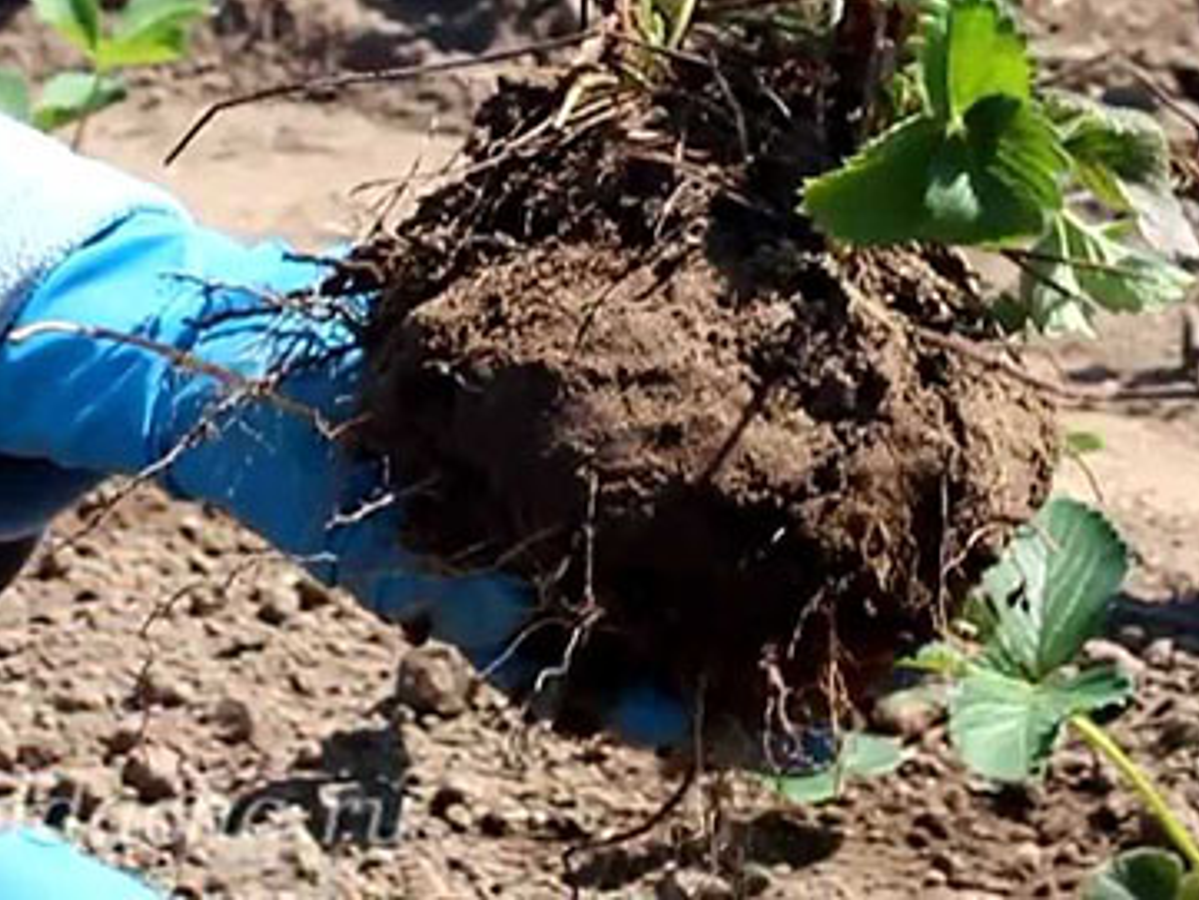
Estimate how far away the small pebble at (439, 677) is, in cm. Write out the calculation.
Opposite edges: (394, 682), (474, 682)
Real span ≈ 2.2 cm
Apparent span = 474 − 394 = 80 px
Focal length ≈ 5380 px
Depth = focal length × real span / apparent span = 5380 × 2.2 / 80 = 148.0 cm
